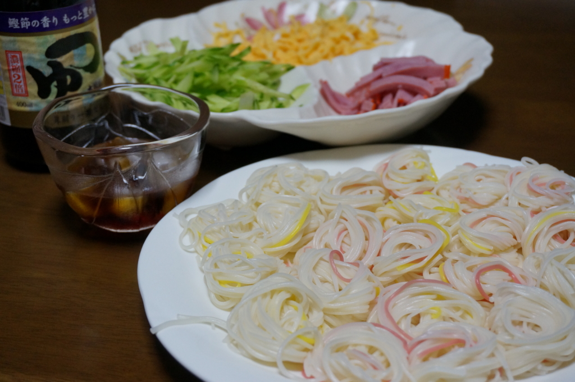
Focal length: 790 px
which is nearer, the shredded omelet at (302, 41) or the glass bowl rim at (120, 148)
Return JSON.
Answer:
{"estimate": "glass bowl rim"}
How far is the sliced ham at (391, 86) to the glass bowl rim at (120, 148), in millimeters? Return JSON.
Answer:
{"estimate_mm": 223}
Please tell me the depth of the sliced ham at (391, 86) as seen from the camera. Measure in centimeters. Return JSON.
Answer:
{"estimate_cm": 58.4}
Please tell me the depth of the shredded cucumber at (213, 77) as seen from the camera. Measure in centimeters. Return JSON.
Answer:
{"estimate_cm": 58.8}
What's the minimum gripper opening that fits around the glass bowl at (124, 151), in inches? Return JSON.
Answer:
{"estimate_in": 3.9}
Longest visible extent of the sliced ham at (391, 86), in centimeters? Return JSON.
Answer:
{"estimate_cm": 9.4}
